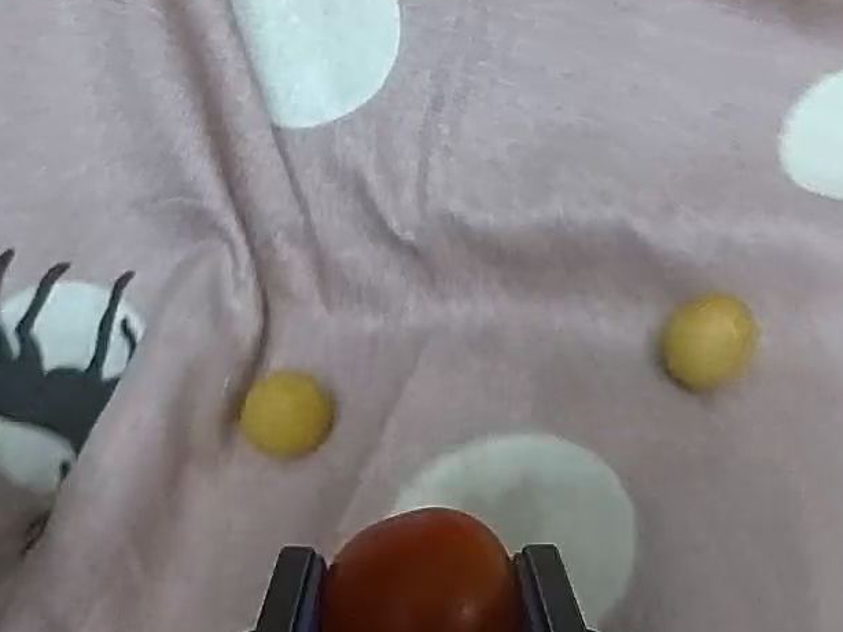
> Which one is closer to the lens, the yellow-green fruit at x=287, y=411 or the red tomato at x=418, y=598, in this image? Answer in JSON.
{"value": "red tomato"}
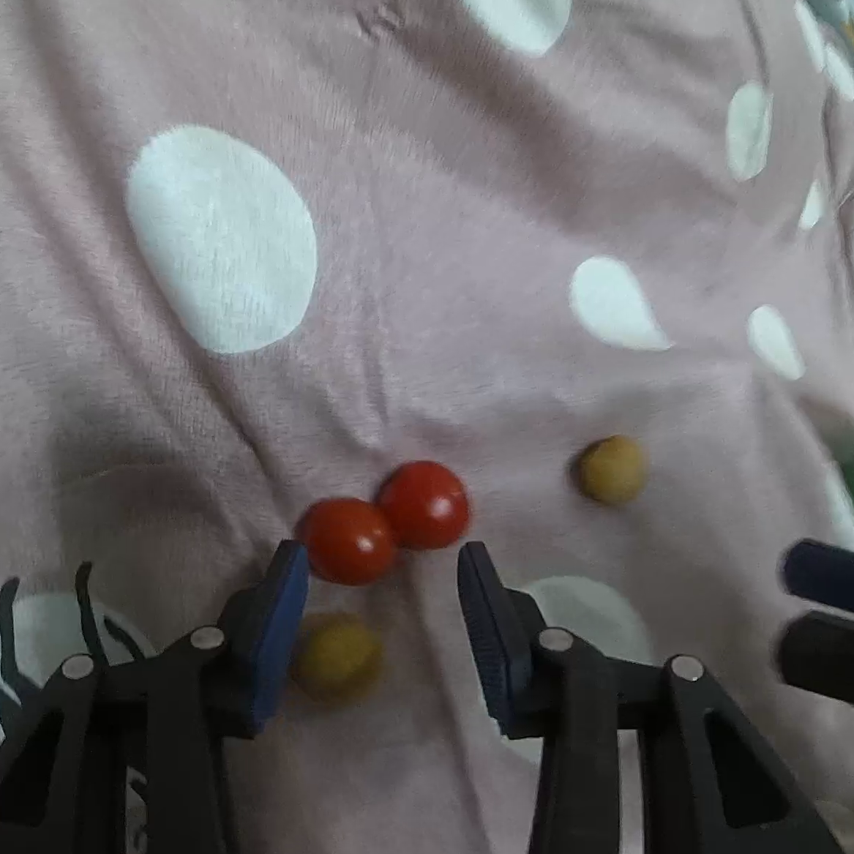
> Which one is closer to the lens, the red tomato at x=423, y=499 or the yellow fruit at x=337, y=658, in this image? Answer in JSON.
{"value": "yellow fruit"}
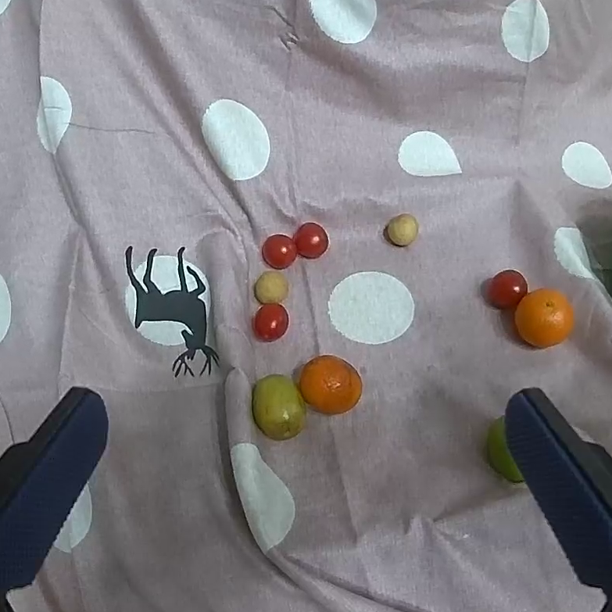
> Which one is closer to the lens, the pink blanket at x=351, y=25 or the yellow-green fruit at x=277, y=406, in this image? Answer in JSON.
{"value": "yellow-green fruit"}
